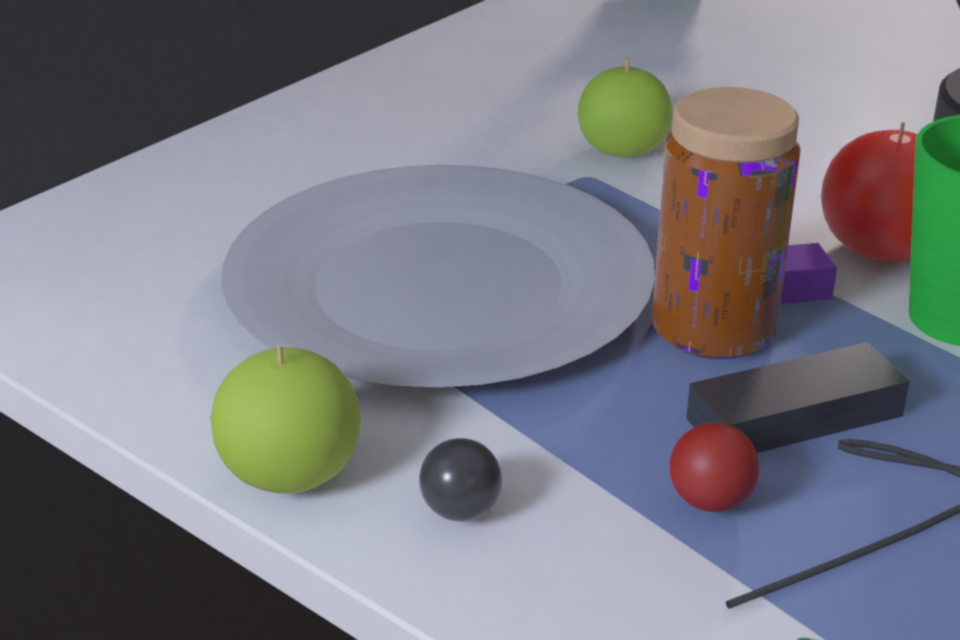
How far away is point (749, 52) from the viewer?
1189 mm

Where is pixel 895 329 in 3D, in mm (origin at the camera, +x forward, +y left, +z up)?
(842, -240, -5)

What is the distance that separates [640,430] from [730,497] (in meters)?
0.088

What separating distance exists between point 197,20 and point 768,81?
0.439 metres

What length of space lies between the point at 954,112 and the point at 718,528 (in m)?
0.461

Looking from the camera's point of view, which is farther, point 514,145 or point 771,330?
point 514,145

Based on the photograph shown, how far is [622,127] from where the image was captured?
991 mm

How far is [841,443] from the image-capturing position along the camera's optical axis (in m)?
0.746

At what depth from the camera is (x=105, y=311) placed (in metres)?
0.859

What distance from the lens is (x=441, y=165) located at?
0.978 metres

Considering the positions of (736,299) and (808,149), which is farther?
(808,149)

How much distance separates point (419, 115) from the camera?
108.7 cm

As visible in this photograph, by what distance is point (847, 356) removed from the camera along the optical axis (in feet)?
2.553

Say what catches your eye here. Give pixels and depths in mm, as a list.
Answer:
- jar (725,221): 762 mm
- block (808,274): 856 mm

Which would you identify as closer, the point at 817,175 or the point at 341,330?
the point at 341,330

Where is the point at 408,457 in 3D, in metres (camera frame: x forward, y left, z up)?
(0.743, 0.036, -0.070)

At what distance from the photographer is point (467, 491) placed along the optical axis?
0.677 meters

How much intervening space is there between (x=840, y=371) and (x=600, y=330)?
13.2cm
